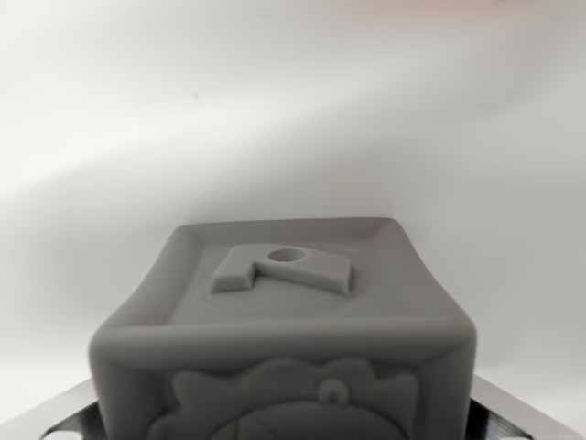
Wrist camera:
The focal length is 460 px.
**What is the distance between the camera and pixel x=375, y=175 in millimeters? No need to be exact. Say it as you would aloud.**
One hundred twelve millimetres

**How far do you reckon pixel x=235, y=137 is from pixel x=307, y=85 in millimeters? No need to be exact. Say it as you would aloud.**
Twenty millimetres

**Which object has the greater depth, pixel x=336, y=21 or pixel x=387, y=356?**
Pixel x=336, y=21

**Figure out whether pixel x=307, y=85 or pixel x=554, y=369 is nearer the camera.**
Pixel x=307, y=85

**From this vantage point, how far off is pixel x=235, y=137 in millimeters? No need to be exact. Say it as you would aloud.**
One hundred nine millimetres

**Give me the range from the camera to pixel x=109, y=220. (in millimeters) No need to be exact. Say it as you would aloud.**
One hundred fifteen millimetres

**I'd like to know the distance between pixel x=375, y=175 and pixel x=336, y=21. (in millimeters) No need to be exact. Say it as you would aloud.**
Thirty-six millimetres

